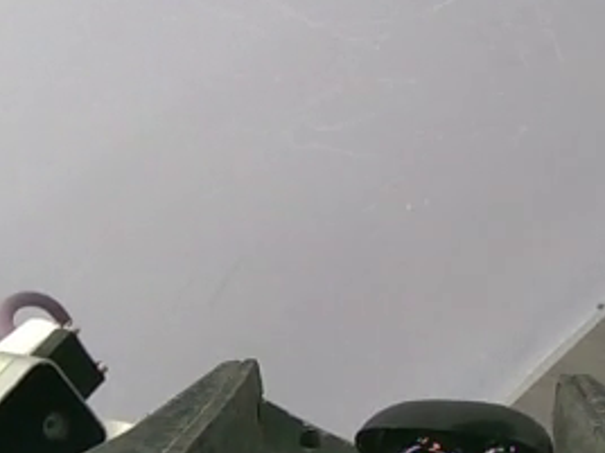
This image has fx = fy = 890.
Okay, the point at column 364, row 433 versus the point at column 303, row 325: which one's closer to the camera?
the point at column 364, row 433
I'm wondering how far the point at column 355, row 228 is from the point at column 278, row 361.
around 12.5 cm
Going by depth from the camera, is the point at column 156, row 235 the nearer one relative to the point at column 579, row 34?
yes
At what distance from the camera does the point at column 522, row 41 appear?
around 76.1 cm
